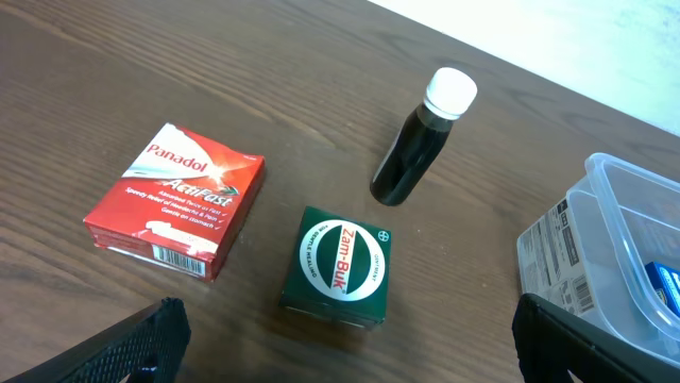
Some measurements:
Let me check the distance from the surface at (448, 112) to the surface at (171, 205). Reply in plain English. -> They're about 180 mm apart.
How far into the scene is the surface at (525, 306), counting from the camera? Reply in plain English. -> Roughly 90 mm.
Now find how far the surface at (257, 122) is from the surface at (301, 364). Reply in plain English. -> About 198 mm.
Looking at this photo, what's the depth of the surface at (257, 122)? Reply in plain English. -> It's 303 mm away.
